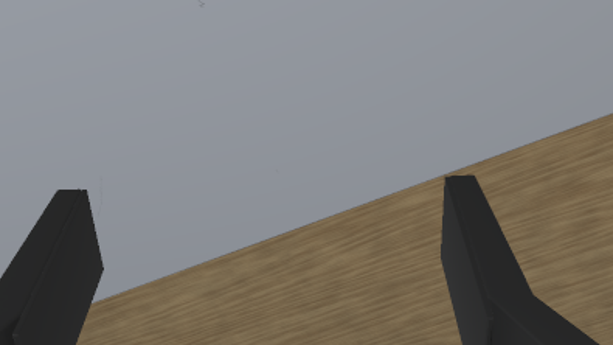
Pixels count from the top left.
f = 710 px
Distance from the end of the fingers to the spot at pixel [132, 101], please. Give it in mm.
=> 214 mm
